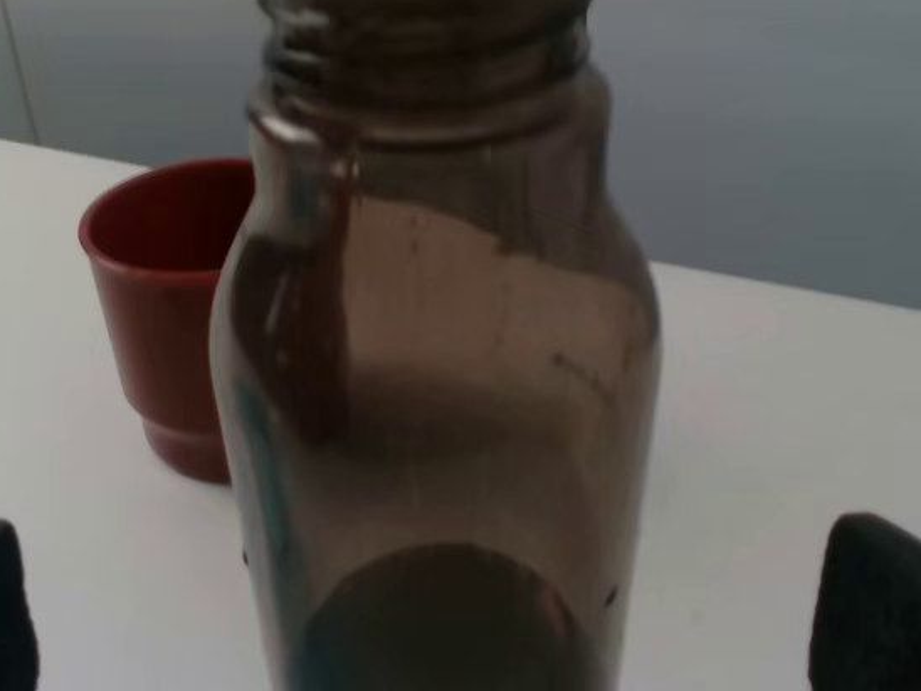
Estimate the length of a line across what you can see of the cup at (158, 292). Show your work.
Physical span ≈ 9.5 cm
Endpoints: (146, 437), (170, 167)
Span in pixels = √((170 - 146)² + (437 - 167)²) = 271 px
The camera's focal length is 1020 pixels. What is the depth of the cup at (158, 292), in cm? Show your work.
Depth = focal length · physical span / span in pixels = 1020 · 9.5 / 271 = 35.8 cm
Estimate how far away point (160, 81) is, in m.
0.69
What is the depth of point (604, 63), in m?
0.54
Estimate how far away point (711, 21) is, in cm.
50.1
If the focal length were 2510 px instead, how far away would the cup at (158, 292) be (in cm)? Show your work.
Depth = focal length · physical span / span in pixels = 2510 · 9.5 / 271 = 88.0 cm
